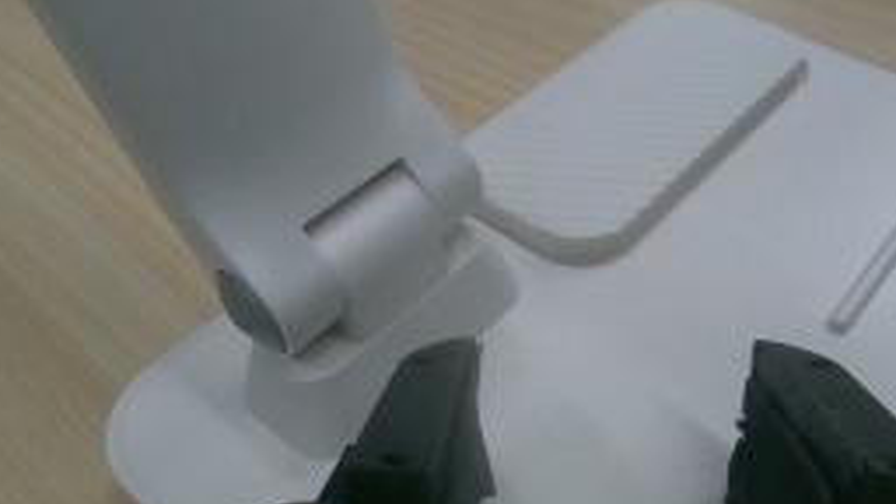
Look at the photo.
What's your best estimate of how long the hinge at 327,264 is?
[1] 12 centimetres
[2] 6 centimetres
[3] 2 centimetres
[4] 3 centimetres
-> 4
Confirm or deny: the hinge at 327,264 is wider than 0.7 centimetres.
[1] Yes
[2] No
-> 1
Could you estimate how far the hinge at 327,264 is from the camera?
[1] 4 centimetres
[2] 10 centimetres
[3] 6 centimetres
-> 2
